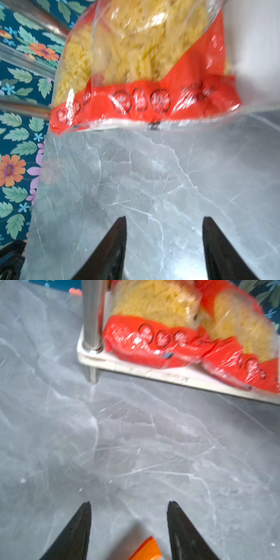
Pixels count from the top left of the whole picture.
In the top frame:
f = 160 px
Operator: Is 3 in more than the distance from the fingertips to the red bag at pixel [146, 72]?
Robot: No
